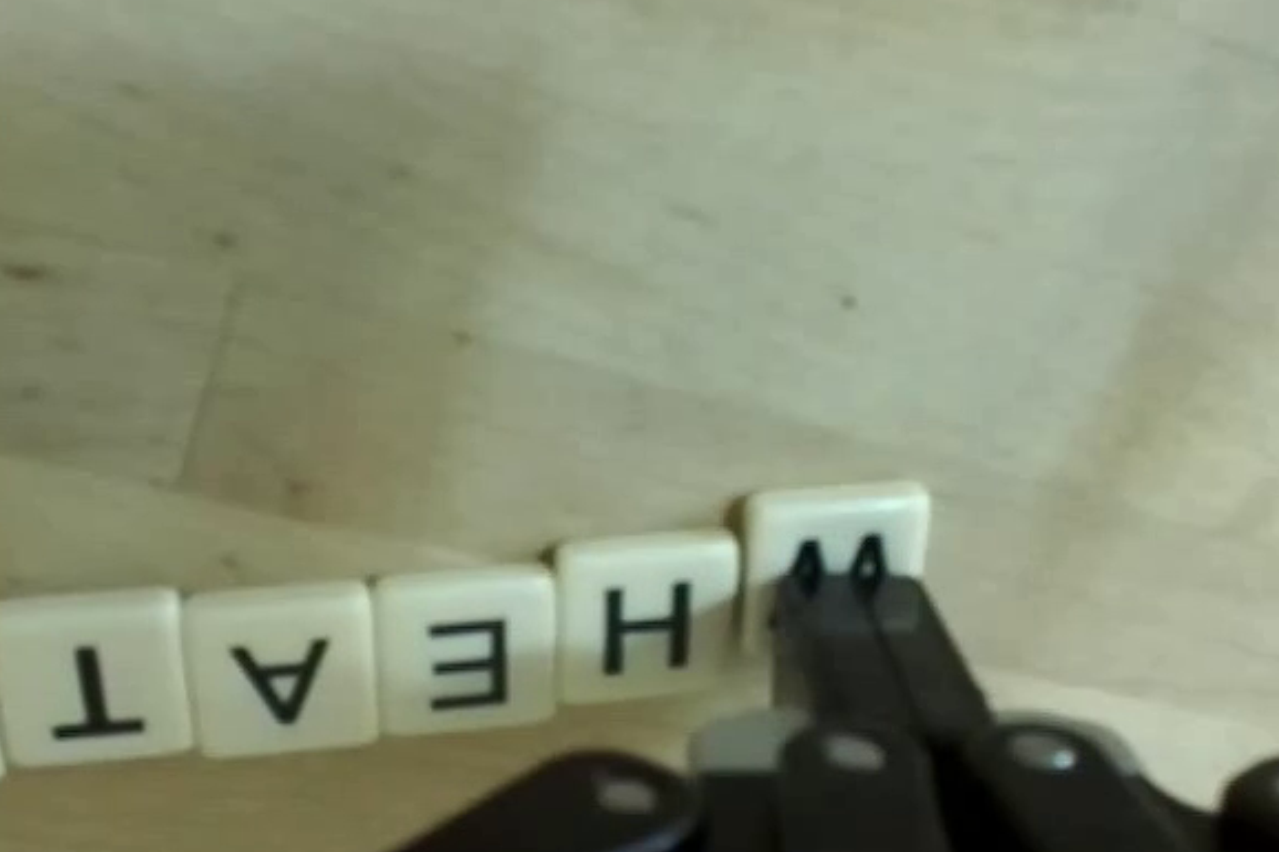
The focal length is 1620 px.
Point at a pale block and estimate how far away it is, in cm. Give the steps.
Pixel: (277, 642)
Edges: (190, 677), (375, 662)
Apparent span = √((375 − 190)² + (677 − 662)²) = 186 px
Actual span ≈ 1.9 cm
Depth = focal length × actual span ÷ apparent span = 1620 × 1.9 ÷ 186 = 16.5 cm
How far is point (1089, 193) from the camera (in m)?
0.153
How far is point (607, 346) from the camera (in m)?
0.154
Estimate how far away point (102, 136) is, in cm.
13.6
